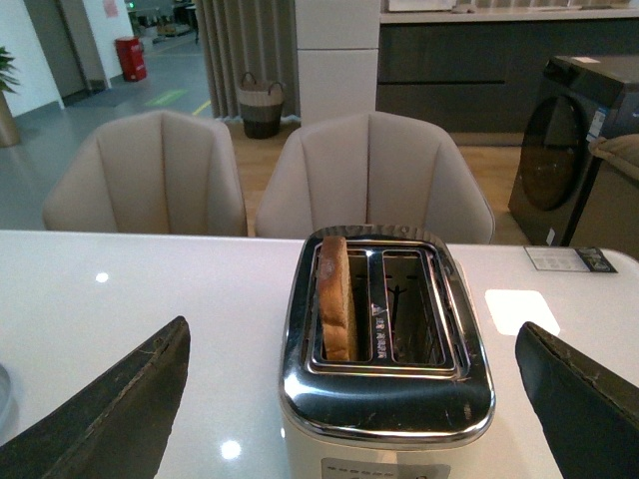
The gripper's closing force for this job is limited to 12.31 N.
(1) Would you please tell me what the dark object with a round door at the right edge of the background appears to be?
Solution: It appears to be a front-loading washing machine or dryer.
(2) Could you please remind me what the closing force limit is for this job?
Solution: The closing force limit is 12.31 N.
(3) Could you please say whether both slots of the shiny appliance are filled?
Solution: No, only the left slot is filled, and the right slot is empty.
(4) Out of the toaster at pixel (384, 400) and point (549, 314), which one is the farther away?
Solution: That's point (549, 314).
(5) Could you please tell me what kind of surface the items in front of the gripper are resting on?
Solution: They are resting on a smooth white tabletop.
